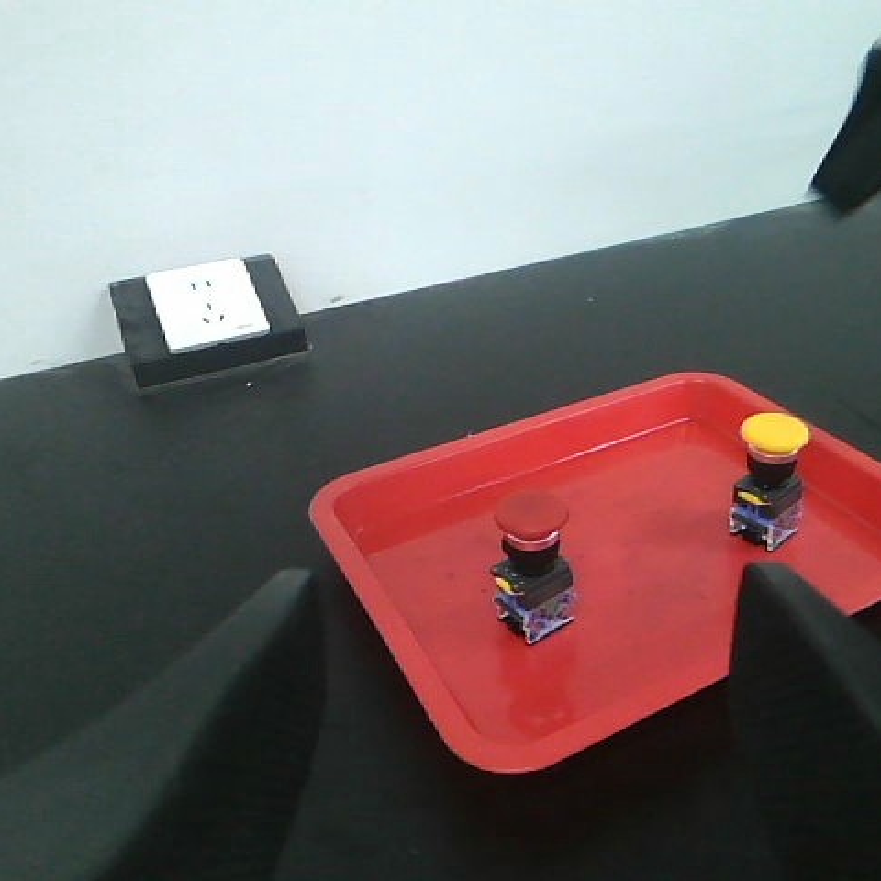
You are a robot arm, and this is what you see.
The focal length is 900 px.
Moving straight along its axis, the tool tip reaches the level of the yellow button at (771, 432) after 38 cm.
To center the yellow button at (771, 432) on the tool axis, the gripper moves 14 cm right and 14 cm down.
